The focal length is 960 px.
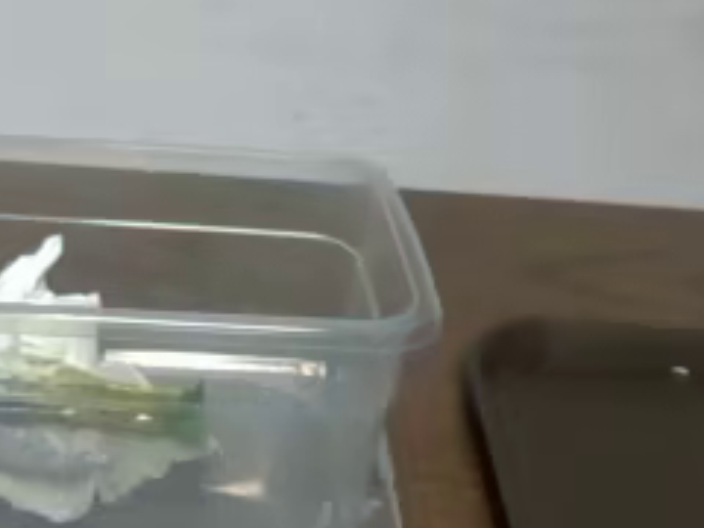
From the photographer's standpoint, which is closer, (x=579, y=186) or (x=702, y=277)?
(x=702, y=277)

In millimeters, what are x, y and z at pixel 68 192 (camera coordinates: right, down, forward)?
(-116, -29, 379)

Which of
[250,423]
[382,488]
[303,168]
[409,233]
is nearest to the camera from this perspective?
[250,423]

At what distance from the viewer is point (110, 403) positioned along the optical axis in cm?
27.8

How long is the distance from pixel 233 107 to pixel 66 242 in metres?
0.235

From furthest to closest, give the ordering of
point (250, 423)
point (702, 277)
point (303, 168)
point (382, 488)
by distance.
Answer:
1. point (702, 277)
2. point (303, 168)
3. point (382, 488)
4. point (250, 423)

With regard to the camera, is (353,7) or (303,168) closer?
(303,168)

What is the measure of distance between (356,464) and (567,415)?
0.151 metres

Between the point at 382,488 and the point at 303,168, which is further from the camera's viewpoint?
the point at 303,168

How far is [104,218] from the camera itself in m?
0.385

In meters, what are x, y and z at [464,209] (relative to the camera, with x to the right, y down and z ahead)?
(0.067, -0.033, 0.614)

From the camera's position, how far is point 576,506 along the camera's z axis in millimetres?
373

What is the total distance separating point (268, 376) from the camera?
0.917 ft

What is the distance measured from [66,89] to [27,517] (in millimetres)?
350

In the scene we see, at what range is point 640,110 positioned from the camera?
2.053ft

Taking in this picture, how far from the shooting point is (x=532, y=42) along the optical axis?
1.964 ft

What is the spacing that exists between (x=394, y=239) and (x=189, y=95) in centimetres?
30.8

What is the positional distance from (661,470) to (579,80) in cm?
28.9

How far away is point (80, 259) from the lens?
0.387 meters

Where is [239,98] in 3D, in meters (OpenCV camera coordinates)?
(-0.072, -0.102, 0.595)

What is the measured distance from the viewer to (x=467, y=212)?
610 mm

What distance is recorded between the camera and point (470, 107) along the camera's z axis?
0.614m

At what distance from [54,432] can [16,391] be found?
0.77 inches
